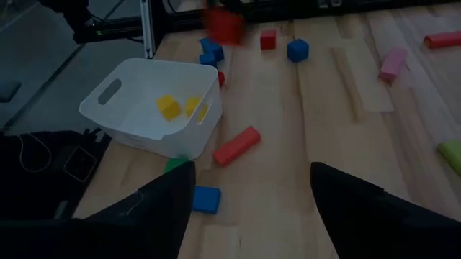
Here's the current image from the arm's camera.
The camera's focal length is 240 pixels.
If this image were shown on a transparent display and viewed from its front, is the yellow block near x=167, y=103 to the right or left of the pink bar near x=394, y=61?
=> Left
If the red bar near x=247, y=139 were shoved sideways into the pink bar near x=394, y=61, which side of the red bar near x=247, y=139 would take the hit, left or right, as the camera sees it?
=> Right
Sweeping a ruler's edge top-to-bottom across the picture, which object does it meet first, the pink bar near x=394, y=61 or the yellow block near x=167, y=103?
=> The pink bar
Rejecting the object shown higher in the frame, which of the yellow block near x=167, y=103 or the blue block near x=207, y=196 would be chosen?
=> The blue block
